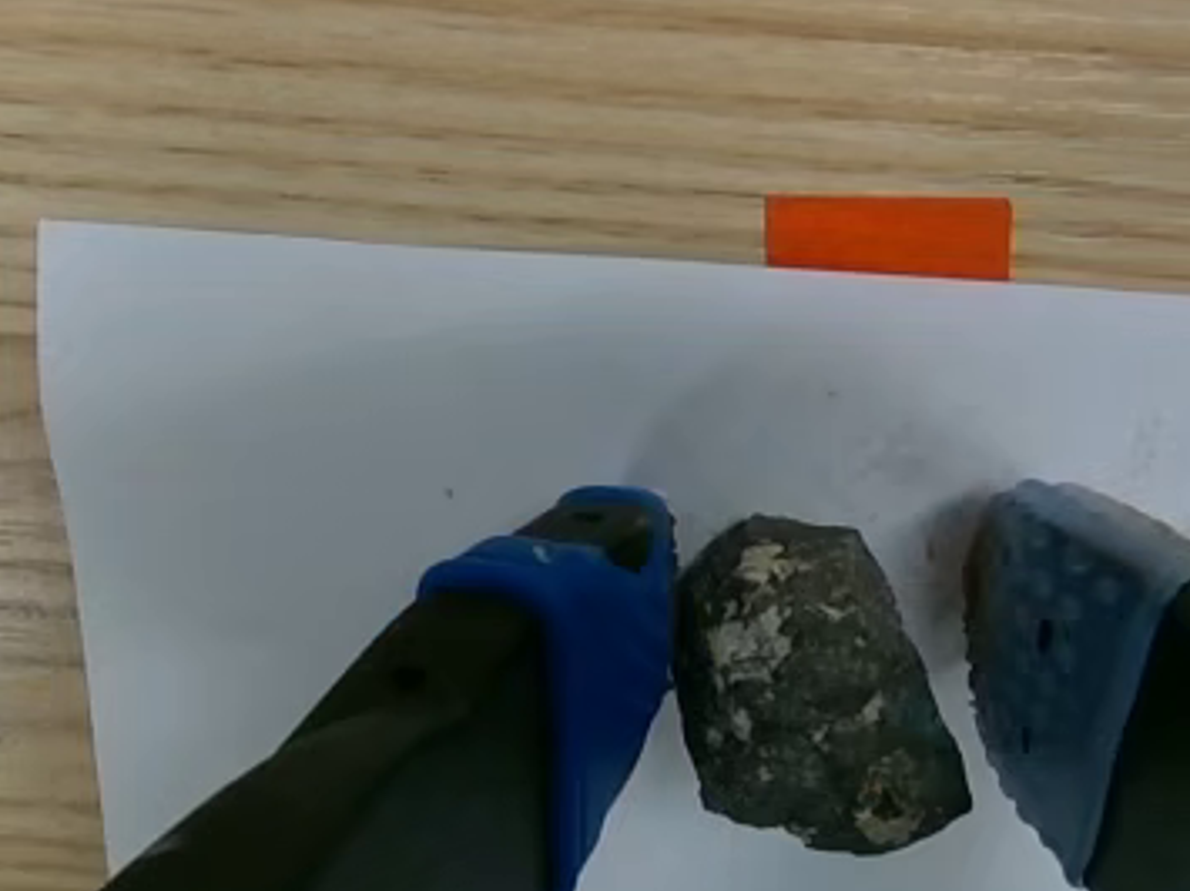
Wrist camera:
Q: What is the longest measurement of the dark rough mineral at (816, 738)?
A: 1.3 in.
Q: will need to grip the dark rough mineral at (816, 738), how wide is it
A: 0.9 in.
